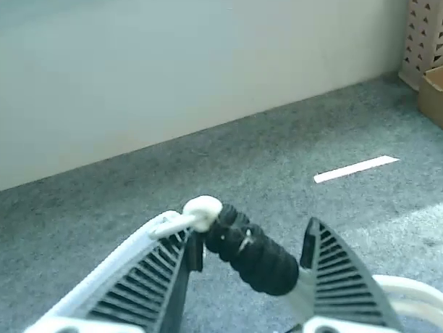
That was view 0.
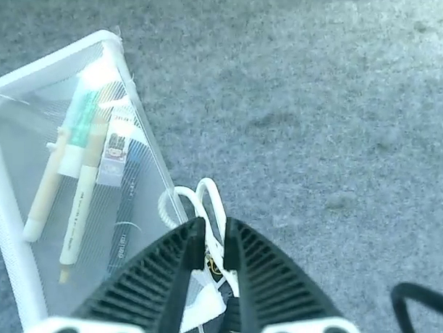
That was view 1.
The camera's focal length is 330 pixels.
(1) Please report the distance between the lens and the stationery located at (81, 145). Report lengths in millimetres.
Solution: Relative to the camera, the stationery located at (81, 145) sits at a depth of 247 mm.
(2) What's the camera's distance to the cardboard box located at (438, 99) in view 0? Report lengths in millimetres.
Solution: Relative to the camera, the cardboard box located at (438, 99) in view 0 sits at a depth of 381 mm.
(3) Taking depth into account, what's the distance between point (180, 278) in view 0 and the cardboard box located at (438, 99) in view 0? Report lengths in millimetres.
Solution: The direct distance between point (180, 278) in view 0 and the cardboard box located at (438, 99) in view 0 works out to 407 mm.
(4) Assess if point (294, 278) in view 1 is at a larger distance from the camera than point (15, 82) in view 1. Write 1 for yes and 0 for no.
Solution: 0
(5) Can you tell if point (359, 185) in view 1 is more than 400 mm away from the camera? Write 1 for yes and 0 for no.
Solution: 0
